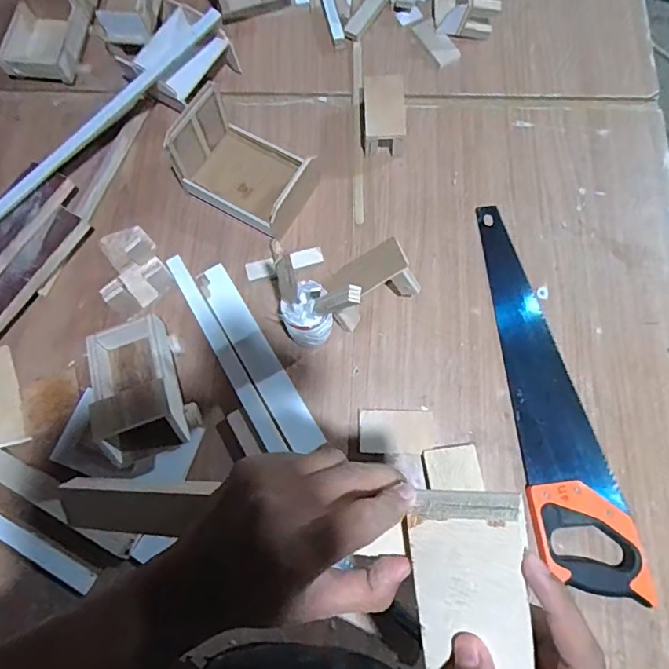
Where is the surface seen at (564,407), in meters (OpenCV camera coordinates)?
(0.296, 0.093, 0.635)

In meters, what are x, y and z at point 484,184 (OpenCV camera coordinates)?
(0.224, -0.224, 0.736)

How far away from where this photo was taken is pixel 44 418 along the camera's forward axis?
0.654m

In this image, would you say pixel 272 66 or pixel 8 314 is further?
pixel 272 66

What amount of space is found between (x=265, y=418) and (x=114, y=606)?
13.87 inches

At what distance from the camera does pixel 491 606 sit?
244mm

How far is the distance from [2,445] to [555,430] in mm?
702

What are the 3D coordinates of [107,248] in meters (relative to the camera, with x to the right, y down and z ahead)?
(-0.329, -0.124, 0.714)

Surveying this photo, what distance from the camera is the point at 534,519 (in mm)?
591

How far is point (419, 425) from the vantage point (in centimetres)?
63.4

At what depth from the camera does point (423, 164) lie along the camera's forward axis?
746 millimetres

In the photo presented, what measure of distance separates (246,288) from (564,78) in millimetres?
597

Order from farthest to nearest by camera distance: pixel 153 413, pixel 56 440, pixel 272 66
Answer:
1. pixel 272 66
2. pixel 56 440
3. pixel 153 413

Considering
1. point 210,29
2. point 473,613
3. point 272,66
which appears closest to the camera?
point 473,613

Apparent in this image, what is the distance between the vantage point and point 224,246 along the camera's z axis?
2.379 feet

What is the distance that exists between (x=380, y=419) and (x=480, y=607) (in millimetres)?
396

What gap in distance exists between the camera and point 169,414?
563 mm

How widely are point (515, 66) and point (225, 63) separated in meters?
0.463

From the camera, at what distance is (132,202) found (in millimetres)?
740

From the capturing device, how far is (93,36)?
83.6 centimetres

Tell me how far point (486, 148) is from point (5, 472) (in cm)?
80.4

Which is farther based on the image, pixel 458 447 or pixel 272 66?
pixel 272 66

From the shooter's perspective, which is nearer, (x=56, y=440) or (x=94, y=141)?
(x=56, y=440)
